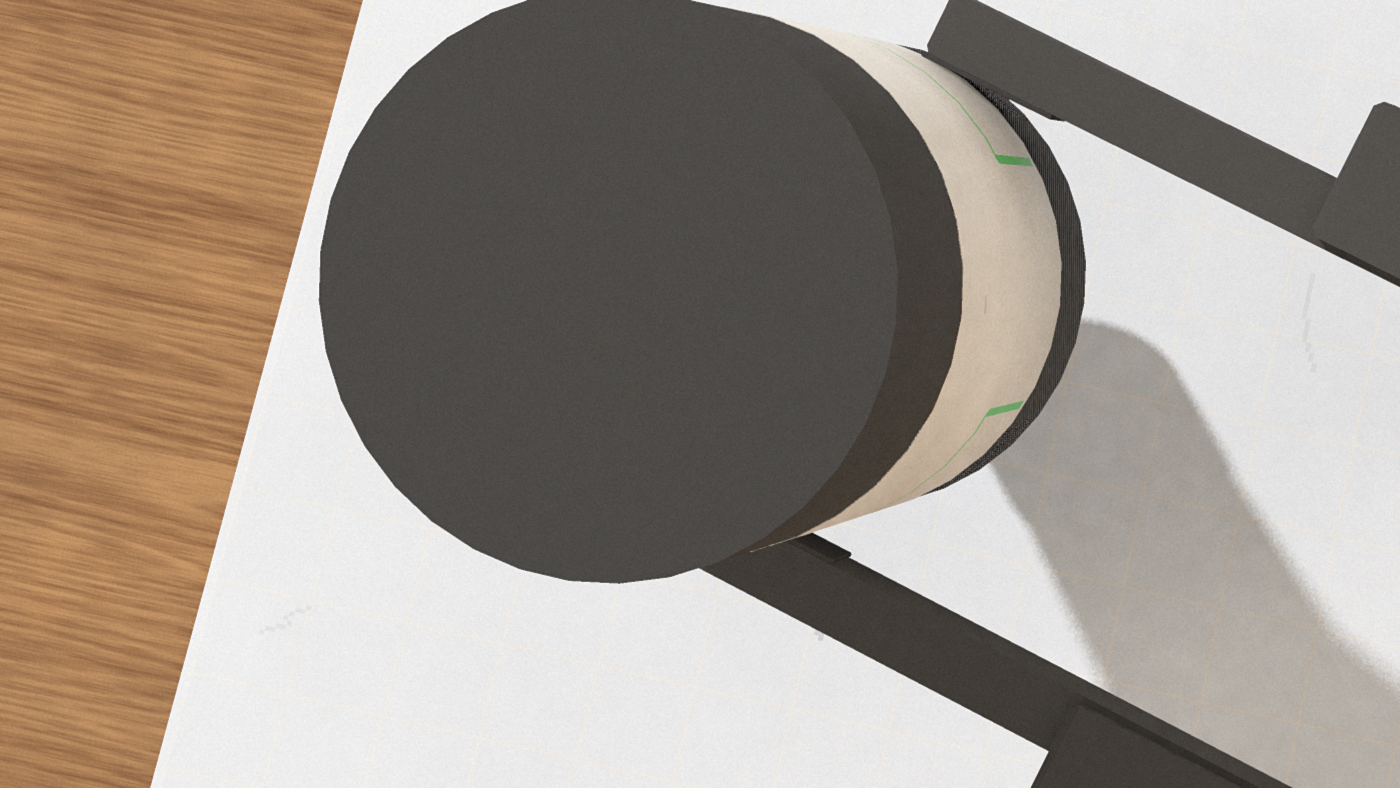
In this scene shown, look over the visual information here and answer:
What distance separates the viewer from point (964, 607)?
0.72m

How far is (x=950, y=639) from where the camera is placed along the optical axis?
0.58m

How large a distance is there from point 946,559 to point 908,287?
241 mm

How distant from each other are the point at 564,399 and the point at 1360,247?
129 mm

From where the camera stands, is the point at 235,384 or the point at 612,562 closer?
the point at 612,562

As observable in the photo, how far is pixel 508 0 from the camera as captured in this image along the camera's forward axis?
745 millimetres

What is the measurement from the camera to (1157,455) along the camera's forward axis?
72.3 cm

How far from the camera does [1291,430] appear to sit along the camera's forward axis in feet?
2.38

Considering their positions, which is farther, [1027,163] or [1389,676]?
[1389,676]

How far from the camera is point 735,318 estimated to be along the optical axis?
0.48 meters

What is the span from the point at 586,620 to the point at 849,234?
0.25 metres

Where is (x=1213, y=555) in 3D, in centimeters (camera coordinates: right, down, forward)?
(7.7, 2.4, 71.9)

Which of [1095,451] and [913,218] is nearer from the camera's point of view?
[913,218]

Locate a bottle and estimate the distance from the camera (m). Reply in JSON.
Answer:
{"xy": [688, 283], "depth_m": 0.479}

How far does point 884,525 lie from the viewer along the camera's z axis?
0.72 metres

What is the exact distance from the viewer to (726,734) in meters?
0.71

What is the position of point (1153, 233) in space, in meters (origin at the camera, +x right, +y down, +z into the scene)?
(0.070, -0.025, 0.734)

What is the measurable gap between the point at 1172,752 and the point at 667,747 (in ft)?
0.48
